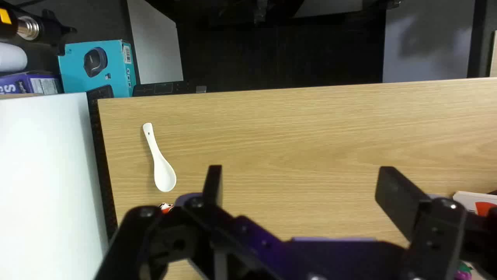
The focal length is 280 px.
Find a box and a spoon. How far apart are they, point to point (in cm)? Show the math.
Box: pixel (97, 62), depth: about 59.1 cm
Spoon: pixel (164, 175), depth: about 53.6 cm
Offset in the image plane: about 27.5 cm
Depth offset = 59.1 - 53.6 = 5.5 cm
Distance = sqrt(offset in the image plane^2 + depth offset^2) = sqrt(27.5^2 + 5.5^2) = 28.0 cm
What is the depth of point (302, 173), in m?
0.583
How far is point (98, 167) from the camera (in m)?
0.596
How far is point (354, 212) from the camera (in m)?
0.597
